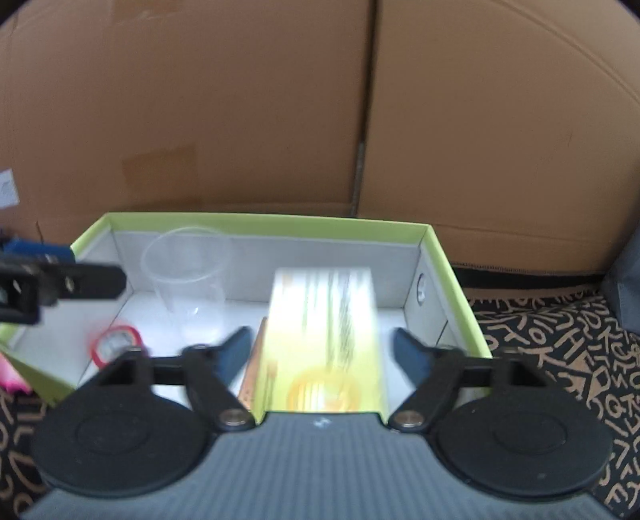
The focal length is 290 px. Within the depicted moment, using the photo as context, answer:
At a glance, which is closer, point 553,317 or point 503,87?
point 503,87

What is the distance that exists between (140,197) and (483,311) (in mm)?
405

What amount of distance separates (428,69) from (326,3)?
0.086 metres

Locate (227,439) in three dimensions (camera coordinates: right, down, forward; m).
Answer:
(-0.019, 0.035, 0.050)

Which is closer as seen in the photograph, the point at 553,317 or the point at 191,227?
the point at 191,227

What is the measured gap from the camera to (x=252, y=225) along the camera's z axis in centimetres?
20.0

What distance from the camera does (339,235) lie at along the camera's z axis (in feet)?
0.656

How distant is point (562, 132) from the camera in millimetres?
206

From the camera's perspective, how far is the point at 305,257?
20.7 cm

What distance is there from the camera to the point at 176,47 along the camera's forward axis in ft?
0.471

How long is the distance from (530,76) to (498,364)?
0.252 metres

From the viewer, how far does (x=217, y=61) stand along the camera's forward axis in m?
0.155

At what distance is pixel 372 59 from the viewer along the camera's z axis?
0.549 ft

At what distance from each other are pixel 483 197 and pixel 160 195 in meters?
0.274

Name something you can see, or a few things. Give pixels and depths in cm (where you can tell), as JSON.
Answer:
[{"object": "yellow-green packet", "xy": [324, 340]}, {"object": "patterned black-and-tan cloth", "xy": [552, 340], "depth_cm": 29.0}, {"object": "tall cardboard wall", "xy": [280, 100], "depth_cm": 17.6}, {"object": "green-rimmed open box", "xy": [264, 221], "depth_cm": 19.8}, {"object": "clear plastic cup", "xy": [188, 276]}, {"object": "red-rimmed round lid", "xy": [116, 342], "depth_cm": 19.2}]

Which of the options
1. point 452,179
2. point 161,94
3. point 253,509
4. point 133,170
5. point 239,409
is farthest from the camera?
point 452,179

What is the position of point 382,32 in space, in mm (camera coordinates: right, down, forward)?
(41, -156, 158)

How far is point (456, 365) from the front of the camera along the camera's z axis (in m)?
0.080
